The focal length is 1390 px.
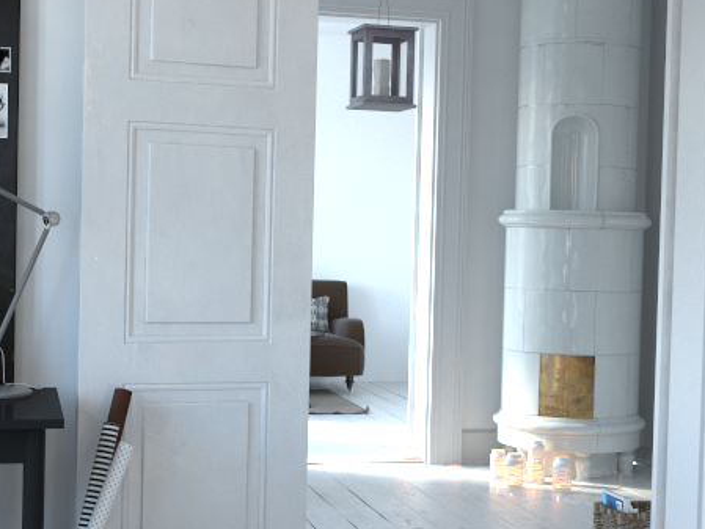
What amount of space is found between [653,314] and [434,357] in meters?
1.23

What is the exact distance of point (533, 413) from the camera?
6.95m

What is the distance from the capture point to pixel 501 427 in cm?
714

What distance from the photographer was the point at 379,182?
1135 centimetres

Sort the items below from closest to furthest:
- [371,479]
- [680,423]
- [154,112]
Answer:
[154,112] < [680,423] < [371,479]

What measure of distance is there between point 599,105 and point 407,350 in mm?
4841

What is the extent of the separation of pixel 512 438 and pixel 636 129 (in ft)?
5.55

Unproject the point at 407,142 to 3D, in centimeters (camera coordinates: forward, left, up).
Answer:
(1140, -45, 100)

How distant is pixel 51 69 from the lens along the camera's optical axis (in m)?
3.89

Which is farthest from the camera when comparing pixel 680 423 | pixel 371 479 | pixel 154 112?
pixel 371 479

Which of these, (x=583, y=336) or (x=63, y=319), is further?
(x=583, y=336)

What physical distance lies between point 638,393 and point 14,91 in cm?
423

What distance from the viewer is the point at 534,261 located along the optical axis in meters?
6.95

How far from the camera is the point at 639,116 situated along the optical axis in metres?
7.58

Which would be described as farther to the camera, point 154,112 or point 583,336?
point 583,336

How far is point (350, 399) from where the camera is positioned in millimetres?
10108

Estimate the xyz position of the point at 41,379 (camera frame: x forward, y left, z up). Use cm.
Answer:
(391, 87, -32)

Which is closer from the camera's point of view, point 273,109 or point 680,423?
point 273,109

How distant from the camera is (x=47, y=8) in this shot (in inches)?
153

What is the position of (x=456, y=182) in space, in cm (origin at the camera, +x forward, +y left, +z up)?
(729, -54, 43)

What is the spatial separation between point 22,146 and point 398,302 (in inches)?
302

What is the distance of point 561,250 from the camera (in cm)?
688

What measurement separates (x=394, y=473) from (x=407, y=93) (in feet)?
7.46
